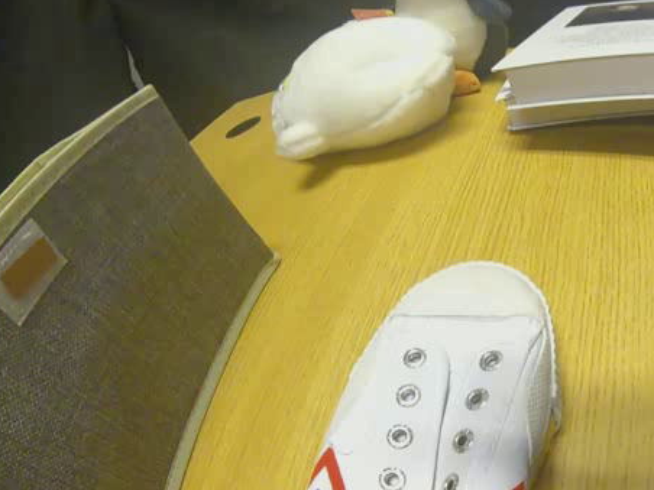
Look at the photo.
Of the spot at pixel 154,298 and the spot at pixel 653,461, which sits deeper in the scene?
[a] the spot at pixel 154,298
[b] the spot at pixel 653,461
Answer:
[a] the spot at pixel 154,298
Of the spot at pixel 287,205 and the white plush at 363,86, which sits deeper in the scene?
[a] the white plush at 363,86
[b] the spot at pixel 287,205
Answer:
[b] the spot at pixel 287,205
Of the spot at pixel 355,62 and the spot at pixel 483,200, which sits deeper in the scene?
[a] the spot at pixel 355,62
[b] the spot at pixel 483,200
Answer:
[a] the spot at pixel 355,62
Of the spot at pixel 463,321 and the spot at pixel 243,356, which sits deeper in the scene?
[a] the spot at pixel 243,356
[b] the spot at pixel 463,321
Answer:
[a] the spot at pixel 243,356
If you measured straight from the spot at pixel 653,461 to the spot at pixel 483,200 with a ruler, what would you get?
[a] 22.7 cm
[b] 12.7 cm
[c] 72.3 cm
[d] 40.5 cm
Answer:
[a] 22.7 cm
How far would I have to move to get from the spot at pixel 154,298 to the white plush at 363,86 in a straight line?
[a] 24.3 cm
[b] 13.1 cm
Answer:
[a] 24.3 cm
